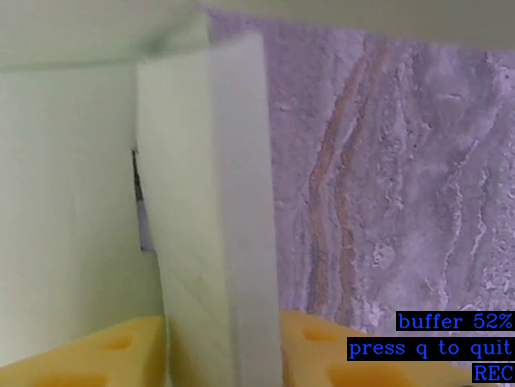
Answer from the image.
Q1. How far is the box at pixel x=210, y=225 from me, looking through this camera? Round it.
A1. The camera is 0.07m from the box at pixel x=210, y=225.

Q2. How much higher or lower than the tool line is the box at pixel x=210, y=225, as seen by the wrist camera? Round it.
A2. I'd say 0.03m up.

